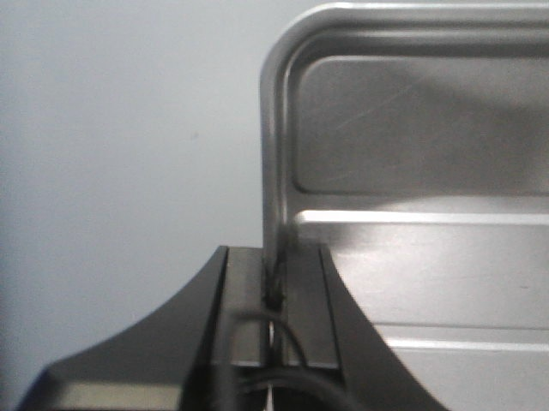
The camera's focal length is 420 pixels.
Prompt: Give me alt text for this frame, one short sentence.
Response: Close-up wrist-camera view of dark gripper fingers at the rim of a silvery metal tray.

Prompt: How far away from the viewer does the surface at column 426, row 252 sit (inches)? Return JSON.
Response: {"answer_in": 5.7}

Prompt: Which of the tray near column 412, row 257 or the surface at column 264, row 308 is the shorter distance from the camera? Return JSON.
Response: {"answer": "surface at column 264, row 308"}

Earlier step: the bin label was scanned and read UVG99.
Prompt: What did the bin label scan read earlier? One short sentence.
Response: The bin label read UVG99.

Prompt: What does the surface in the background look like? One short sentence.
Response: It's a plain, smooth, pale blue-grey surface.

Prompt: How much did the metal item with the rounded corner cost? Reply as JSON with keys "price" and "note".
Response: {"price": null, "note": "can't tell the price from a photo"}

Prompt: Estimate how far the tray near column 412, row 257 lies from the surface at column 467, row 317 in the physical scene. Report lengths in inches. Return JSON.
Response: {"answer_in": 1.3}

